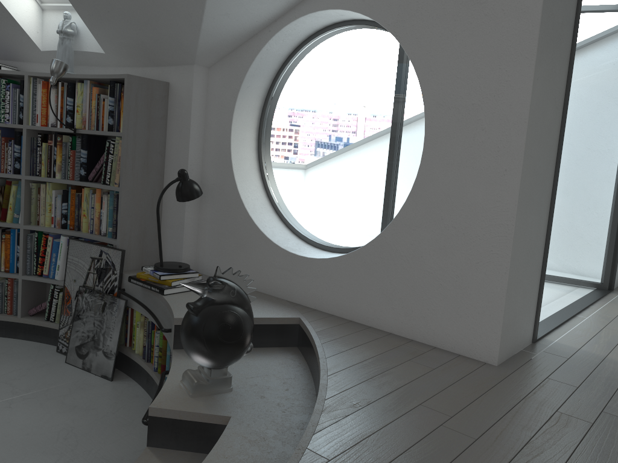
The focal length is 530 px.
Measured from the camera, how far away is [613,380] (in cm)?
248

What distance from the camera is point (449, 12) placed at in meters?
2.63

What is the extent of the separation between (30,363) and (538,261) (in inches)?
134

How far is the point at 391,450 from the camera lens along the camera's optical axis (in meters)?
1.70

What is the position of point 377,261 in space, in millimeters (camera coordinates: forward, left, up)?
(2938, -376, -256)

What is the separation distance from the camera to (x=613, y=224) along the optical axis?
4.46 meters

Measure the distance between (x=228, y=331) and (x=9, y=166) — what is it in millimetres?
2795

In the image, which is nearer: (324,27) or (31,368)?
(324,27)

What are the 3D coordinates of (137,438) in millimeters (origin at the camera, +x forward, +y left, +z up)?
(2912, 935, -1216)

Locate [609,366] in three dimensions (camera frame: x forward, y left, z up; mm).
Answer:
(2663, -1495, -751)

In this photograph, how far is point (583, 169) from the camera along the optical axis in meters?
24.3

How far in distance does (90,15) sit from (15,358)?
97.2 inches

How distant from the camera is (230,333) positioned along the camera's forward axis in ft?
7.52

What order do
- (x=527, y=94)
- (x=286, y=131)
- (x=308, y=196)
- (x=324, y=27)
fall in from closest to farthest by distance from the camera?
(x=527, y=94) → (x=324, y=27) → (x=308, y=196) → (x=286, y=131)

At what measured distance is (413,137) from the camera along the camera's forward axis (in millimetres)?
39204

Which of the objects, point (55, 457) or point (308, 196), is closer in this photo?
point (55, 457)

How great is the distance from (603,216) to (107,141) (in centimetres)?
2496

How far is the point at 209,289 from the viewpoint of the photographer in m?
2.34

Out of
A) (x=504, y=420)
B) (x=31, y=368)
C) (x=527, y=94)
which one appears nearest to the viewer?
(x=504, y=420)

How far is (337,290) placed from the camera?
10.2ft

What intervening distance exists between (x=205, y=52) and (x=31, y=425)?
2475 millimetres

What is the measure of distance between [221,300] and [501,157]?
1.44m

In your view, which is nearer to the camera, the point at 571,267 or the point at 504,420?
the point at 504,420
